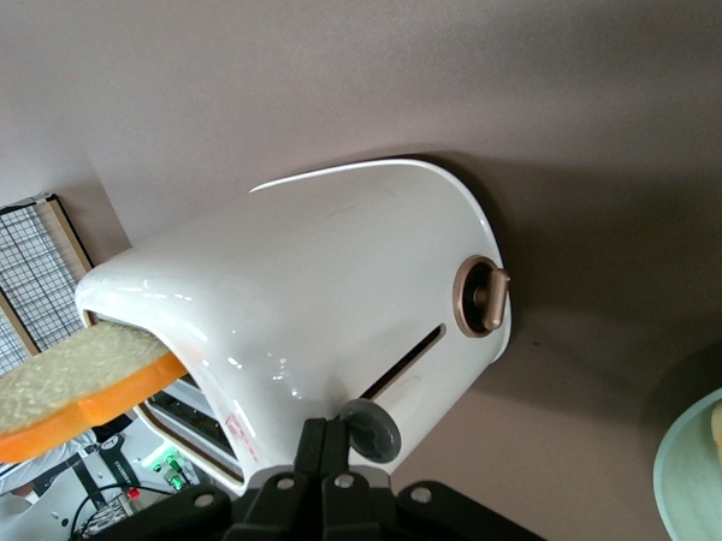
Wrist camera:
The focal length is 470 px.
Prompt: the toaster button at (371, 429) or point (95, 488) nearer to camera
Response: The toaster button at (371, 429)

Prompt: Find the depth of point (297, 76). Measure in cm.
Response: 29.8cm

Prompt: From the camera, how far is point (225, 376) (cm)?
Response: 16.1cm

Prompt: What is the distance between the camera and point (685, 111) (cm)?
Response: 17.3cm

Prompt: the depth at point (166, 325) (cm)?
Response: 17.5cm

